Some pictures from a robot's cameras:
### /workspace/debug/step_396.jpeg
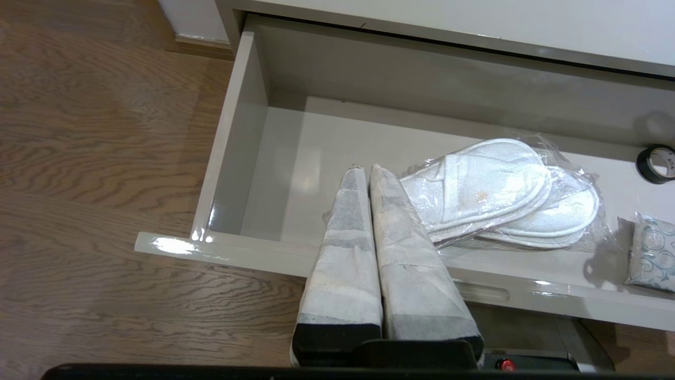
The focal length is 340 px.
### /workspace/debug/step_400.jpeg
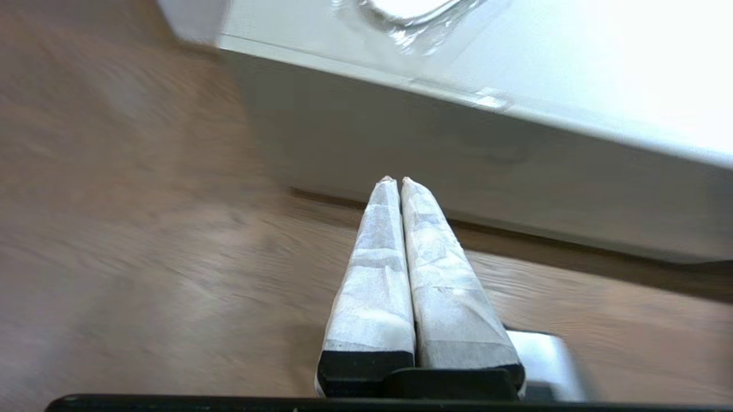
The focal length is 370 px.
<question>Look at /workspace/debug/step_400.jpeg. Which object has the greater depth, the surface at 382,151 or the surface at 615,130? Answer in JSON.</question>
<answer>{"value": "surface at 382,151"}</answer>
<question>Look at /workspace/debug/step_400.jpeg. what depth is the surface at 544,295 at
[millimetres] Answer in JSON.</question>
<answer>{"value_mm": 1010}</answer>
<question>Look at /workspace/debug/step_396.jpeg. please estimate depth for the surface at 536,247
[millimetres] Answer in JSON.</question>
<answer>{"value_mm": 522}</answer>
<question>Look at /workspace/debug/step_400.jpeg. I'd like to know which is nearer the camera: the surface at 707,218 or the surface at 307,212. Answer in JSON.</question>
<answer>{"value": "surface at 707,218"}</answer>
